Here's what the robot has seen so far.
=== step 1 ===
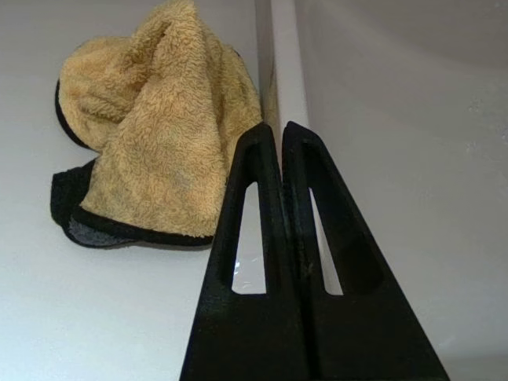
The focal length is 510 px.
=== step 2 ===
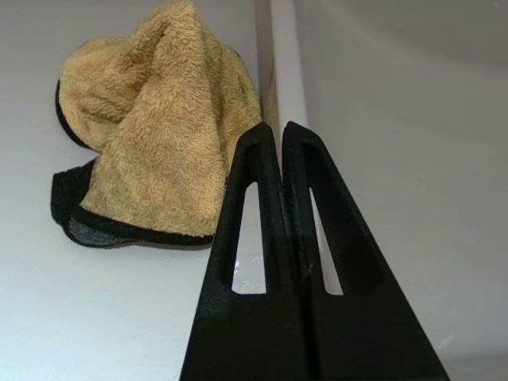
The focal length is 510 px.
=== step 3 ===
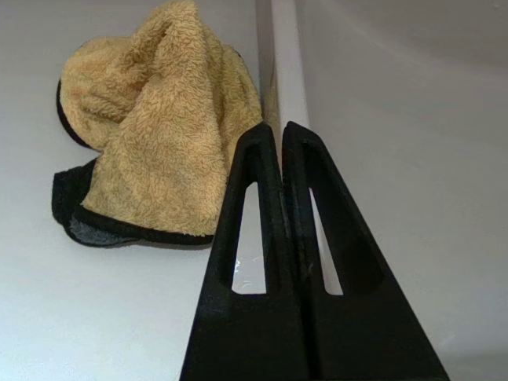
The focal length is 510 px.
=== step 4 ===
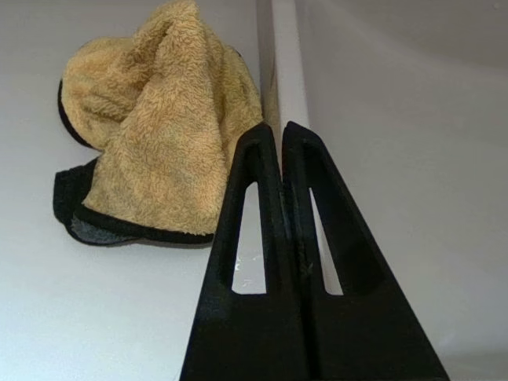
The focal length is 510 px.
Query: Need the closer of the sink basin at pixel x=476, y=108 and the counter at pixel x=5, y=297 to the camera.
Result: counter
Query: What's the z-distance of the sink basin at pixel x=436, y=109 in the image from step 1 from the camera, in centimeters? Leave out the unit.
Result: 43.2
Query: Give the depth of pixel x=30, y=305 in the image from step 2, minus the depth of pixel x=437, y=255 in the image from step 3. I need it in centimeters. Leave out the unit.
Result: -7.5
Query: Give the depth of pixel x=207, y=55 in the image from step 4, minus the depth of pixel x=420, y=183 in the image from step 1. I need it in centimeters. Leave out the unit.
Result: -12.5
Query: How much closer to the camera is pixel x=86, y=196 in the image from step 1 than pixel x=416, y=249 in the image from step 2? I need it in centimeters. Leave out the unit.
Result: 6.3
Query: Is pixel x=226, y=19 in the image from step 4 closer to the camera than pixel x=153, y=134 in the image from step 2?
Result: No.
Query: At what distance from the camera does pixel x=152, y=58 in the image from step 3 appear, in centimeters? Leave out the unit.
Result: 28.9
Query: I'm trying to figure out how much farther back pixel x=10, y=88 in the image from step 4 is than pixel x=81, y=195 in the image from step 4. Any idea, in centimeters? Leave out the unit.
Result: 5.7
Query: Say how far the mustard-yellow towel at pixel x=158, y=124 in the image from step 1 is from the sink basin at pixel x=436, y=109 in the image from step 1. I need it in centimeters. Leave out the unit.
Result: 26.5
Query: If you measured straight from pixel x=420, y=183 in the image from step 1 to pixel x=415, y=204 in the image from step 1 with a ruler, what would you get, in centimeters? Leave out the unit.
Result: 2.1
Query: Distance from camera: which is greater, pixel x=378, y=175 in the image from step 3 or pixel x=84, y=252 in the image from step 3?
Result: pixel x=378, y=175 in the image from step 3
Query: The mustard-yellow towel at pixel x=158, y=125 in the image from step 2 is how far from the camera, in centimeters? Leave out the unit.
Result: 26.6
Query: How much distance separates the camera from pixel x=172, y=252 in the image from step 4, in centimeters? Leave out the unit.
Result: 29.9
